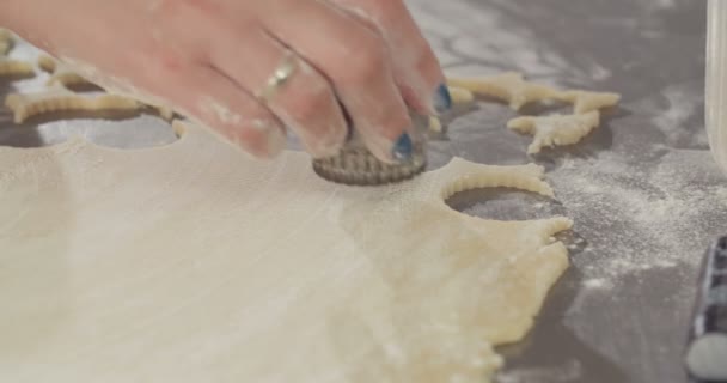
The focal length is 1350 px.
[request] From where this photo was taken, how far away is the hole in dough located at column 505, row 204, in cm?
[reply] The camera is 49.6 cm from the hole in dough located at column 505, row 204.
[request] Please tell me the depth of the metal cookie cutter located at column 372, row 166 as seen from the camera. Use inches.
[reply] 19.4 in.
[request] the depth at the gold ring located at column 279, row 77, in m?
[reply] Somewhere near 0.445 m.
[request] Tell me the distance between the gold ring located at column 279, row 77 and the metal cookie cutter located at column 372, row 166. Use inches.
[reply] approx 2.5 in
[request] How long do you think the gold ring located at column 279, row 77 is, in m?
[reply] I'd put the gold ring located at column 279, row 77 at 0.018 m.
